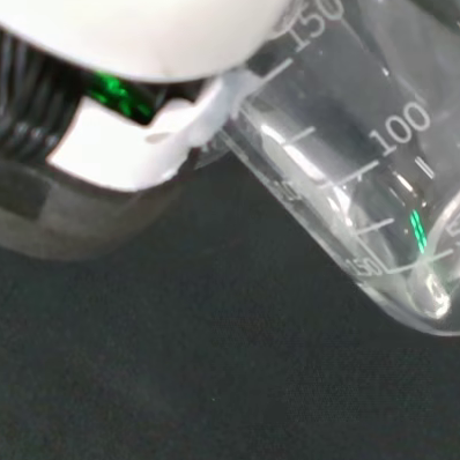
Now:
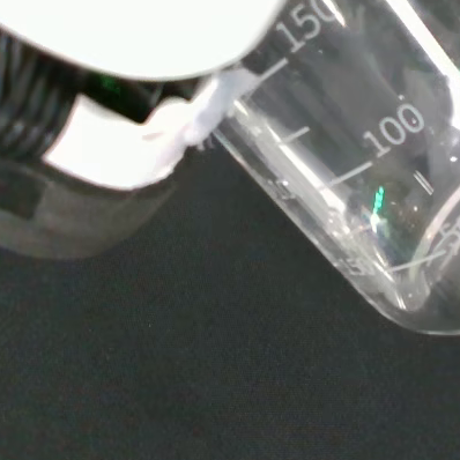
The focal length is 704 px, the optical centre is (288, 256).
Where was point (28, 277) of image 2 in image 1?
[108, 319]
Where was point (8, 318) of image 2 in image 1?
[91, 360]
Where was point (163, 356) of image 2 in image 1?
[246, 390]
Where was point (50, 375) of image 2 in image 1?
[134, 415]
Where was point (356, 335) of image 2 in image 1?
[453, 356]
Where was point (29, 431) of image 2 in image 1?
out of view
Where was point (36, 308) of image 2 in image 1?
[117, 348]
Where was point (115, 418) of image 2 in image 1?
[201, 457]
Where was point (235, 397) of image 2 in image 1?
[325, 429]
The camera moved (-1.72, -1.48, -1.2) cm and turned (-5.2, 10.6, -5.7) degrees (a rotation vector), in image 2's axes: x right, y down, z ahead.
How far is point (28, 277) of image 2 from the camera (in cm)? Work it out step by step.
In image 1: (108, 319)
Lens distortion: small
With the camera's turn undone = (108, 319) rotated by (5.2, -10.6, 5.7) degrees = (-41, 231)
Disparity in x = -41 − 28 = -69 px
Pixels from centre = -41 − 288 = -329 px
Depth = (focal length × move right − pixels from centre × move ahead) / disparity = (704 × (-1.72) − (-329) × (-1.2)) / (-69) = (-1210.88 − 394.8) / (-69) = -1605.68 / (-69) = 23.3 cm
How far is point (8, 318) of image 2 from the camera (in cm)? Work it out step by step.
In image 1: (91, 360)
Lens distortion: small
With the camera's turn undone = (91, 360) rotated by (5.2, -10.6, 5.7) degrees = (-63, 273)
Disparity in x = -63 − 8 = -71 px
Pixels from centre = -63 − 288 = -351 px
Depth = (focal length × move right − pixels from centre × move ahead) / disparity = (704 × (-1.72) − (-351) × (-1.2)) / (-71) = (-1210.88 − 421.2) / (-71) = -1632.08 / (-71) = 23.0 cm
